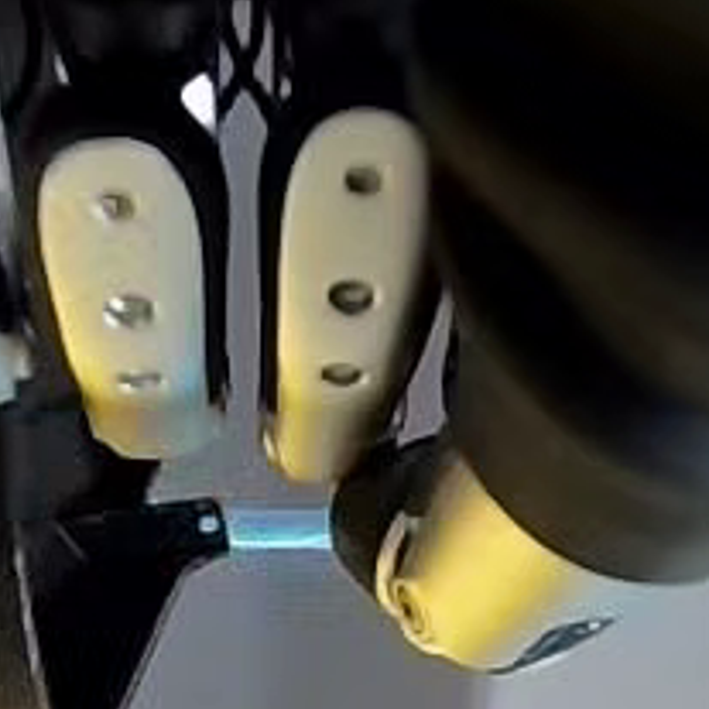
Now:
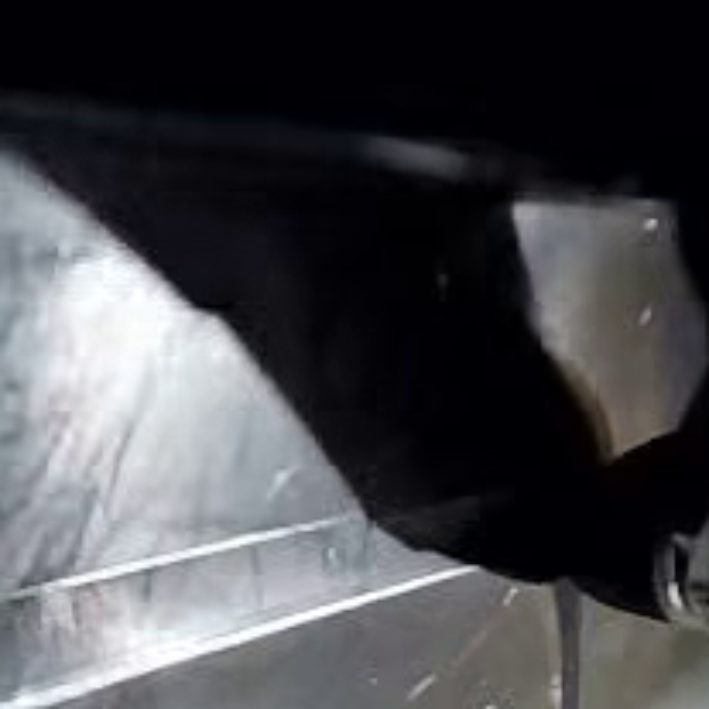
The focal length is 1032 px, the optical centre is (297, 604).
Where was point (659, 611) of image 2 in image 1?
on the gripper
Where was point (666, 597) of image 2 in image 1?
on the gripper
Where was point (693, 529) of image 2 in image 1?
on the gripper
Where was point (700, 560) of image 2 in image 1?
on the gripper
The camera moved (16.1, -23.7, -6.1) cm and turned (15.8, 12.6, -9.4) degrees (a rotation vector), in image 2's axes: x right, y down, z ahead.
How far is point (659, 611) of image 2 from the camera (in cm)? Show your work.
Same point in image 1: it moves with the camera, so can't triangulate
Depth by eye ≈ 10.7 cm
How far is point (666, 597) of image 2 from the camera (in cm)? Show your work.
Same point in image 1: it moves with the camera, so can't triangulate
Depth by eye ≈ 10.3 cm
